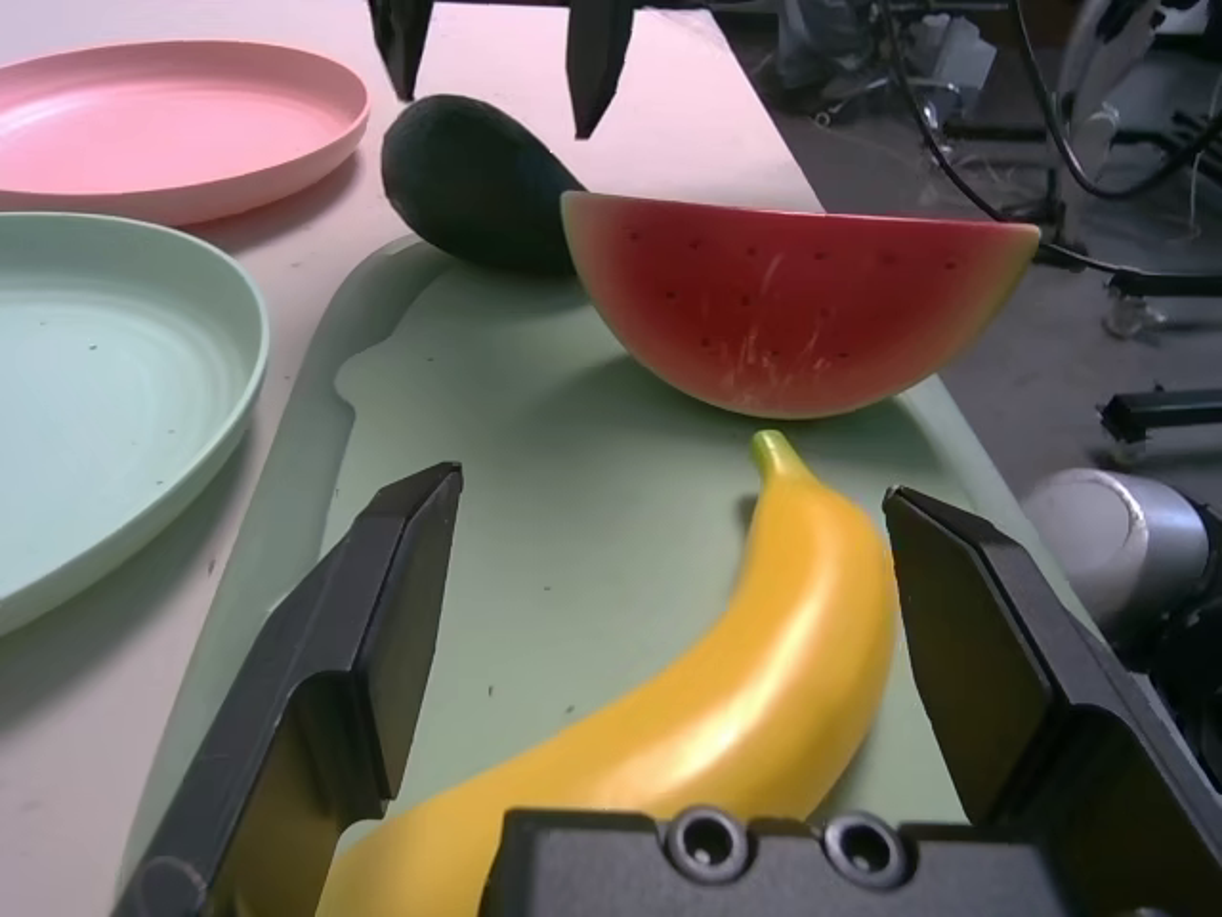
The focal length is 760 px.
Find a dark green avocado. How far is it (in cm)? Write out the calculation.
Location: (472, 180)
Edge pixels: (470, 261), (491, 105)
Size in the image = sqrt((491 - 470)^2 + (261 - 105)^2) = 157 px
Real size: about 5.7 cm
Depth = focal length * real size / size in the image = 760 * 5.7 / 157 = 27.6 cm
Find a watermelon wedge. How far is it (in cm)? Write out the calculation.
Location: (770, 314)
Edge pixels: (593, 299), (982, 327)
Size in the image = sqrt((982 - 593)^2 + (327 - 299)^2) = 390 px
Real size: about 11.4 cm
Depth = focal length * real size / size in the image = 760 * 11.4 / 390 = 22.2 cm
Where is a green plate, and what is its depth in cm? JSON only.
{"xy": [134, 325], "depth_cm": 26.0}
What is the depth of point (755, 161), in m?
0.418
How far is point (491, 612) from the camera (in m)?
0.191
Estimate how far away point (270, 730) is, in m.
0.071
